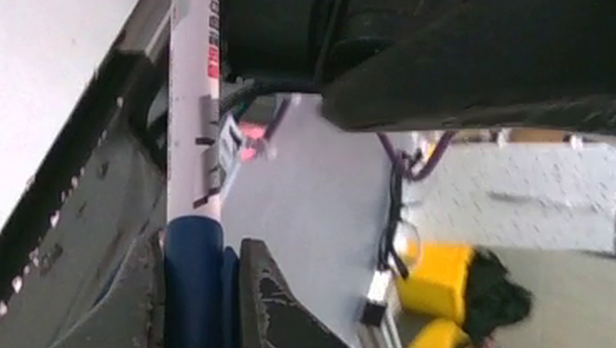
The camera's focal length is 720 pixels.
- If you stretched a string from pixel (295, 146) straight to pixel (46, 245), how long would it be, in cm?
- About 27.9 centimetres
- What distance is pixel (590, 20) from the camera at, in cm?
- About 16.7 centimetres
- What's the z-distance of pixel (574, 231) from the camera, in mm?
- About 3973 millimetres
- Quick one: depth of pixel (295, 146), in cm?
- About 56.0 centimetres
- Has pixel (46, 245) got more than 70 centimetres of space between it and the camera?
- No
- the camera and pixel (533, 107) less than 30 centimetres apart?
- Yes
